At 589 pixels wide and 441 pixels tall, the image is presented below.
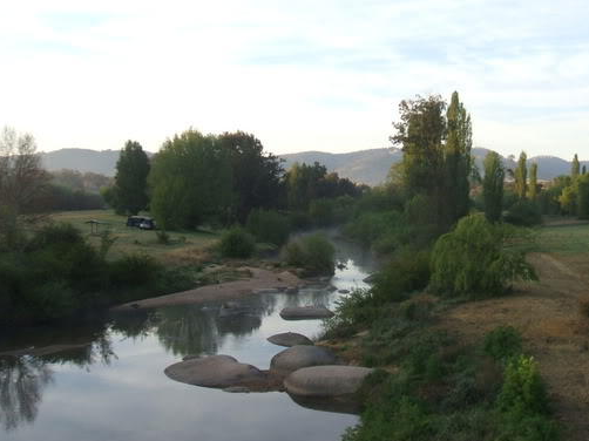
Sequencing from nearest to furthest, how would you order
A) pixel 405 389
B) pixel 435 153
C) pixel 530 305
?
pixel 405 389 < pixel 530 305 < pixel 435 153

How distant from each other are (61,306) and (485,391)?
22674mm

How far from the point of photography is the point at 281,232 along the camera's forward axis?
67.4 m

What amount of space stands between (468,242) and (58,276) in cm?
1864

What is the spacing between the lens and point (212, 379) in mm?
21999

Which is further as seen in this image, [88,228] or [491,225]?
[88,228]

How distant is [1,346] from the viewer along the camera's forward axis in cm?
2732

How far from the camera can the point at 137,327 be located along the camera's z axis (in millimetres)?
32051

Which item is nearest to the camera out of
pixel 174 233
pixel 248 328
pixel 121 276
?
pixel 248 328

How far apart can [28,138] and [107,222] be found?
30.1 meters

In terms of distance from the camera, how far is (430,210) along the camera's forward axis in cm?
5121

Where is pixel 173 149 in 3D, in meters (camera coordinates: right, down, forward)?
(-11.52, -6.74, 71.11)

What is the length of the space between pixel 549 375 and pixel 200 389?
10.1 metres

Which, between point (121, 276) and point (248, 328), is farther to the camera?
point (121, 276)

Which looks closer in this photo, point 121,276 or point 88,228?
point 121,276

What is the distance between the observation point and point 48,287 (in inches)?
1277

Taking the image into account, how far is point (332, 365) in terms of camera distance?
21797 millimetres

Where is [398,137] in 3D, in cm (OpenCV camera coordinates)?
(828, -659, 5916)

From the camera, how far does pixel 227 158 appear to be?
7553 centimetres

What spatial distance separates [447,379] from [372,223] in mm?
54944

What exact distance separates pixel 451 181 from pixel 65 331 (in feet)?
99.4

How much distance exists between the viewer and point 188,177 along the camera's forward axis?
69514mm

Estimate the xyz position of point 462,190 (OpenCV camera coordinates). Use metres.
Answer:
(11.86, -2.11, 52.10)
